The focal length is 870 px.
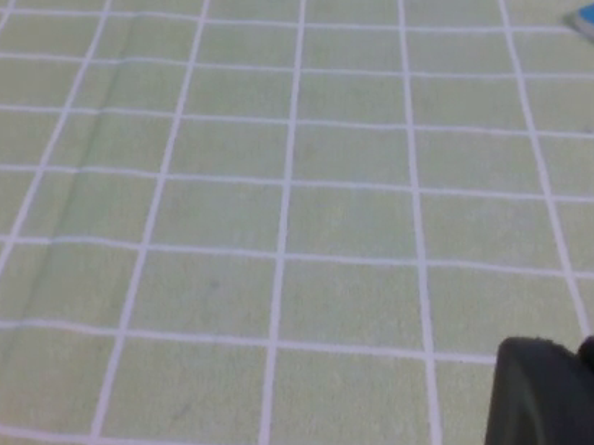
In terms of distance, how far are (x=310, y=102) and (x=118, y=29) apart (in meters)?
0.135

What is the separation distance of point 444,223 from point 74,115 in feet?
0.637

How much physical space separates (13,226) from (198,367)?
0.117 metres

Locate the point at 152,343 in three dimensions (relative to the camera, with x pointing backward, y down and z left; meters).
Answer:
(-0.325, 0.045, 0.054)

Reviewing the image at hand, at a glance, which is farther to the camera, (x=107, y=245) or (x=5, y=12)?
(x=5, y=12)

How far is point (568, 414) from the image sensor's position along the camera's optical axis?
0.091 meters

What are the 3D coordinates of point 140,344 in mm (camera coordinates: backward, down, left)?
(-324, 46, 58)

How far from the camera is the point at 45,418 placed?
0.980ft

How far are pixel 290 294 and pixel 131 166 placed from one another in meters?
0.112

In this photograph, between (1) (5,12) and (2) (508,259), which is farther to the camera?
(1) (5,12)

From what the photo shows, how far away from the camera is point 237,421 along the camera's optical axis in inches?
11.76

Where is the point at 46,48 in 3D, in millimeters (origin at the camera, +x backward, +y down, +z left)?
(-490, -99, 142)

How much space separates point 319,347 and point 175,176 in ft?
0.398

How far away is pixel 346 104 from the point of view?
446 millimetres

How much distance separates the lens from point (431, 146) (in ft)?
1.371

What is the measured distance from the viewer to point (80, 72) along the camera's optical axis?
18.51 inches

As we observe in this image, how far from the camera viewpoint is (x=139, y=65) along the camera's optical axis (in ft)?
1.563

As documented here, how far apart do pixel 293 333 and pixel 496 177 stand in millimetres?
130

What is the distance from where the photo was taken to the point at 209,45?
1.613 feet

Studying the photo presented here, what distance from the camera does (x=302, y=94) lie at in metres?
0.453
